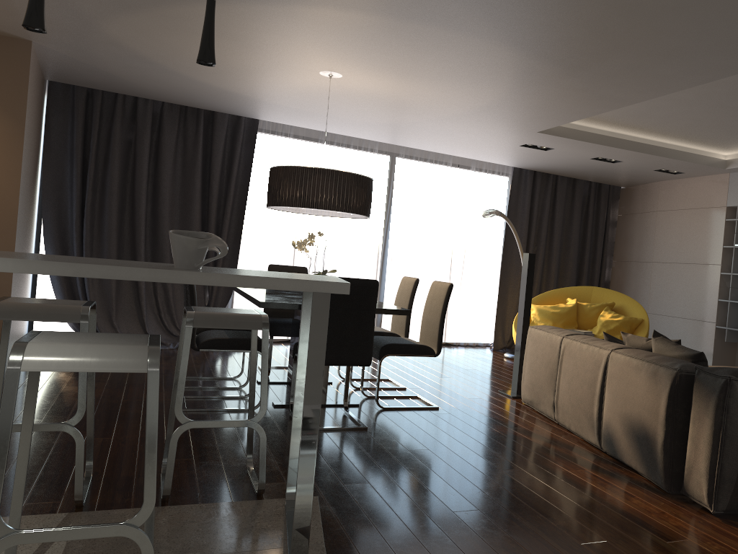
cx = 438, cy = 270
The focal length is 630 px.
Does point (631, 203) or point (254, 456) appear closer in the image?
point (254, 456)

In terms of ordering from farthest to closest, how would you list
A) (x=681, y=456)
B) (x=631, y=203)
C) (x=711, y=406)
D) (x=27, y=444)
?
1. (x=631, y=203)
2. (x=681, y=456)
3. (x=711, y=406)
4. (x=27, y=444)

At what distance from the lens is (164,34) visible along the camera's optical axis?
4.36 meters

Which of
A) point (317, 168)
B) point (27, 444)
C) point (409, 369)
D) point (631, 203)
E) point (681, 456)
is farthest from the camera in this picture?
point (631, 203)

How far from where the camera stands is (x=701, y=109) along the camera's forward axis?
567 cm

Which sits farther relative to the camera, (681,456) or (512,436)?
(512,436)

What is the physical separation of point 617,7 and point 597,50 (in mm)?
649

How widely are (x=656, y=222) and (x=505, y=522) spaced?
668cm

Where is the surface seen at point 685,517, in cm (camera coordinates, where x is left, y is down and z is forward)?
(-117, 117, 301)

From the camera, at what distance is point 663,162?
7307mm

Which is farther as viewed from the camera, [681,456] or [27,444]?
[681,456]

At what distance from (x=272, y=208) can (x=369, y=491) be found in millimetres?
2646

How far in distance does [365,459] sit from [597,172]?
5.95 m

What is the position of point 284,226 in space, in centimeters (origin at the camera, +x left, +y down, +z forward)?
(184, -53, 756)

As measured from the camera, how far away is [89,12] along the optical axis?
159 inches

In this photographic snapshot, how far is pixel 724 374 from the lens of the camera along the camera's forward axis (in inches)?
121

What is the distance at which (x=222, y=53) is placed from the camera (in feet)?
15.3

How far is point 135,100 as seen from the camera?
21.6 feet

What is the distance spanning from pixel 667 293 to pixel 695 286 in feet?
1.61

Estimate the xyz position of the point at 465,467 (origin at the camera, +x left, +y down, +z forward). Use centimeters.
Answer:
(-14, 108, 347)

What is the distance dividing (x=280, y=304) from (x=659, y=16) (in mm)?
2787

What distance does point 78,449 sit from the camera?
2.49m

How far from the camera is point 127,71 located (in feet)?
17.7
